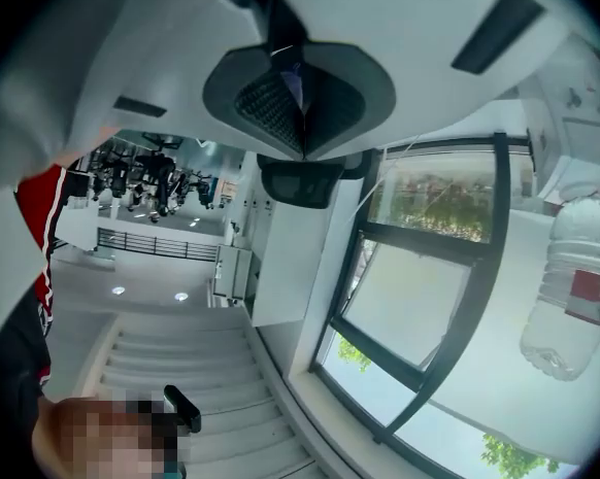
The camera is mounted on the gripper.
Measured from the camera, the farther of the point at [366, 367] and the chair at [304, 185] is the point at [366, 367].
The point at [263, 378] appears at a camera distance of 1.53 m.
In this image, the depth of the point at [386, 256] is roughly 1.20 m.
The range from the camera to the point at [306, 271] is 1.11 m.
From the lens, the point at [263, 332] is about 1.97 m away.
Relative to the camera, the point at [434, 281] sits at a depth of 0.85 m.
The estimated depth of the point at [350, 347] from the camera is 1.22 m.
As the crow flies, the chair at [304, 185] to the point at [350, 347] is 1.42 m.
